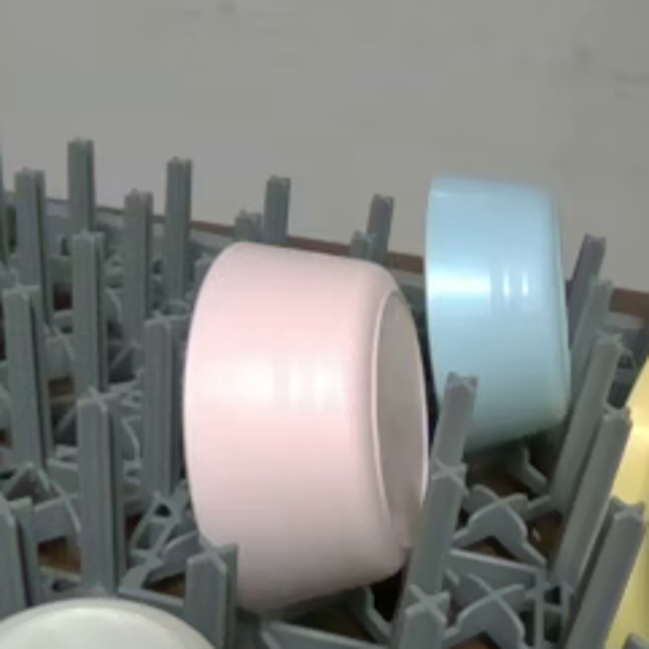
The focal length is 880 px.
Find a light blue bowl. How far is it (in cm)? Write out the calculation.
Position in the image: (496, 284)
Endpoints: (488, 181), (504, 439)
Size in pixels = √((504 − 488)² + (439 − 181)²) = 258 px
Actual size ≈ 10.0 cm
Distance from the camera = focal length × actual size ÷ size in pixels = 880 × 10.0 ÷ 258 = 34.1 cm
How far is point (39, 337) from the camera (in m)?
0.324
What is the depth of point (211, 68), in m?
0.564
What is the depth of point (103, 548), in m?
0.287
